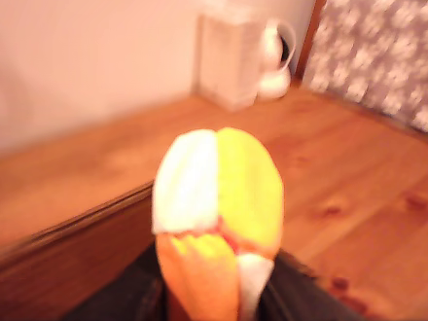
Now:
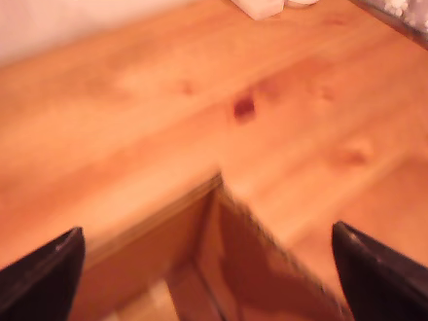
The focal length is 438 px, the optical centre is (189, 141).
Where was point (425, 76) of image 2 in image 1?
[390, 145]
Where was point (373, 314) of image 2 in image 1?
on the gripper
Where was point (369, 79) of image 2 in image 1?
[339, 150]
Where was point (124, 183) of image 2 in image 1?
hidden
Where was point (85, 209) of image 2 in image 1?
hidden
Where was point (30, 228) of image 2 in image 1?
out of view
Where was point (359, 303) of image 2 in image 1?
on the gripper
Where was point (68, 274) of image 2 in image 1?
on the gripper
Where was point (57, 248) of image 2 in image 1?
on the gripper
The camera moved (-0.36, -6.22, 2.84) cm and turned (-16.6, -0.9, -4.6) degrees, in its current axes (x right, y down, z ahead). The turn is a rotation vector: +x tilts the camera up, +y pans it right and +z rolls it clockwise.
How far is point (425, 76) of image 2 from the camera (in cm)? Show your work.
In image 1: (390, 145)
Lens distortion: small
With the camera's turn undone = (390, 145) rotated by (16.6, 0.9, 4.6) degrees = (410, 32)
Disparity in y = 32 - 76 = -44 px
Pixels from centre = 32 - 141 = -109 px
Depth = (focal length × move down - pixels from centre × move ahead) / disparity = (438 × (-6.22) - (-109) × 2.84) / (-44) = (-2724.36 - (-309.56)) / (-44) = -2414.8 / (-44) = 54.9 cm
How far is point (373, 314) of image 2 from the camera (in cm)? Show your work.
In image 1: it moves with the camera, so can't triangulate
Estimated depth ≈ 10.3 cm
